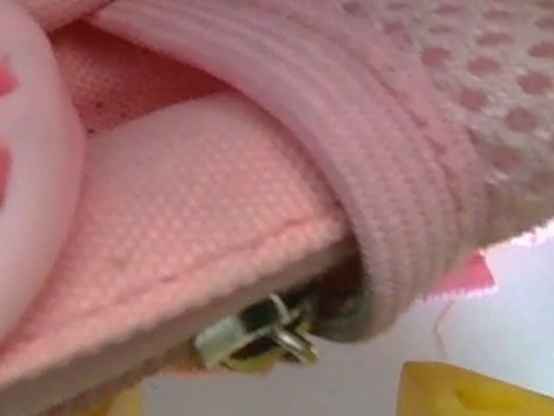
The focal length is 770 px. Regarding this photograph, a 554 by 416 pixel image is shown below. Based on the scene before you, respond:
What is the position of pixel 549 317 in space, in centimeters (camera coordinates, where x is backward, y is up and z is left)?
(-23.6, -3.2, -8.2)

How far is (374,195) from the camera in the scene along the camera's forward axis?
2.10 inches

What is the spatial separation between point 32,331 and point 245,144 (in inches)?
0.79

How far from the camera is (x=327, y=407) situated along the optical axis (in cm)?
21.3

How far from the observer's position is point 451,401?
81 millimetres

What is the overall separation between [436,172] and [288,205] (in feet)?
0.035

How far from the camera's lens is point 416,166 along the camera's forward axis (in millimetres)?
55

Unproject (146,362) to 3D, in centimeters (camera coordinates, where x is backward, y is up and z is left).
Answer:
(-5.6, -1.1, 0.9)

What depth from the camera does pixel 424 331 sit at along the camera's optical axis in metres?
0.224

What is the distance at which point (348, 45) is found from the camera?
0.195 ft

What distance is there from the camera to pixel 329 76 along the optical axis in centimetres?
5.7

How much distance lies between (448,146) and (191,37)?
2.5 cm

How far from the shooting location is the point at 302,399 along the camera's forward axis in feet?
0.691

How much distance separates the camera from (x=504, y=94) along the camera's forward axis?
55 mm

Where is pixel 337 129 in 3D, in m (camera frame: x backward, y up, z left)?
(-0.055, 0.006, -0.004)
